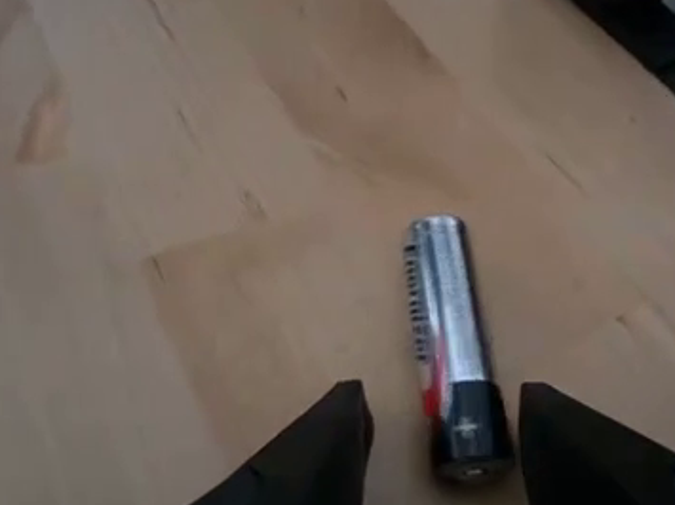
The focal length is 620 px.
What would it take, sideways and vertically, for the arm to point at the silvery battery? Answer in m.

You'd go 0.003 metres right and 0.011 metres up.

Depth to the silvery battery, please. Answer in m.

I'd estimate 0.109 metres.

